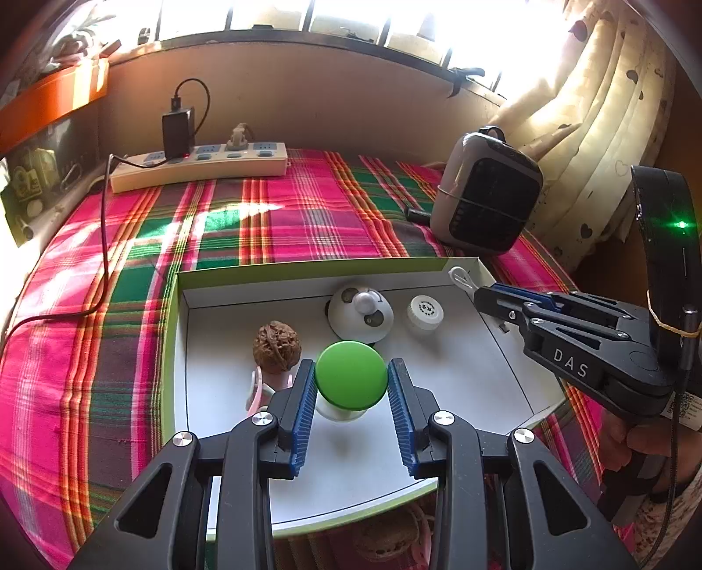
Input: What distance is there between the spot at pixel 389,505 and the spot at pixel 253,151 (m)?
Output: 0.384m
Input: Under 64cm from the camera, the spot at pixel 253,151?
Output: Yes
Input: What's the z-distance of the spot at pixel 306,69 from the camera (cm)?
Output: 33.6cm
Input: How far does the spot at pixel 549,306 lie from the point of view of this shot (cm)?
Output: 14.1cm
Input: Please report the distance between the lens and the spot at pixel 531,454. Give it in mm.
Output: 56mm
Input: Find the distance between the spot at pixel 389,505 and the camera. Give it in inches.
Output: 3.4in
